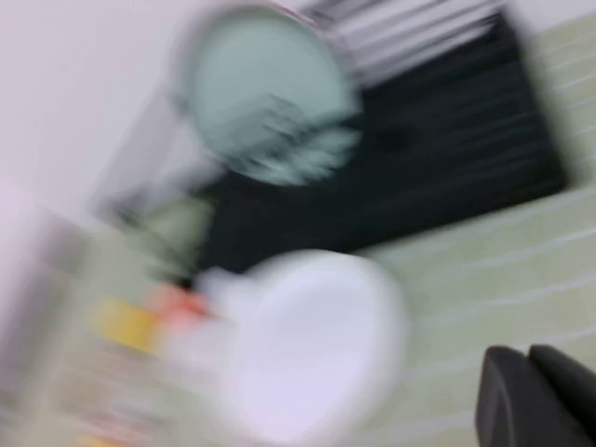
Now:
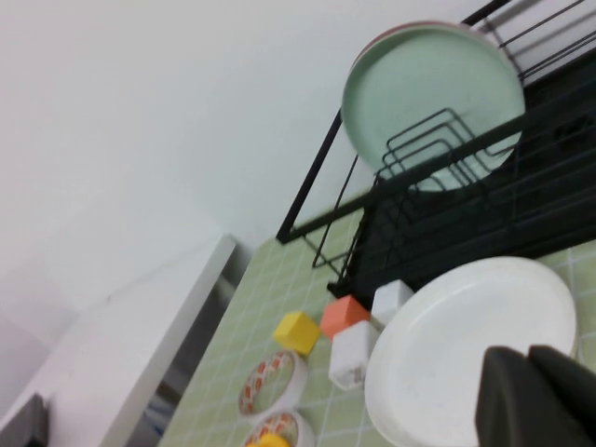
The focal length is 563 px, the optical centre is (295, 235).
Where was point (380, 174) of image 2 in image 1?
[229, 165]
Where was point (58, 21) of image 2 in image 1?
out of view
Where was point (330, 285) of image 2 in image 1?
[174, 278]
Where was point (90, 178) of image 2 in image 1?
out of view
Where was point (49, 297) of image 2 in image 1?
out of view
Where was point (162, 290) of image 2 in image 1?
out of view
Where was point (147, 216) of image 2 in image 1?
out of view
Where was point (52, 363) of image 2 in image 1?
out of view
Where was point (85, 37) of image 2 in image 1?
out of view
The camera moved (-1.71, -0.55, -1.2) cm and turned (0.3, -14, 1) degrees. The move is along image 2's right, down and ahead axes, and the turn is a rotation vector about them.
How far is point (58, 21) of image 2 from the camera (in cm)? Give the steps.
Same point in image 1: out of view, so can't triangulate
Estimated depth ≈ 83.5 cm
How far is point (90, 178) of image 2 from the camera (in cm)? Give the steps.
Same point in image 1: out of view, so can't triangulate
Estimated depth ≈ 106.9 cm
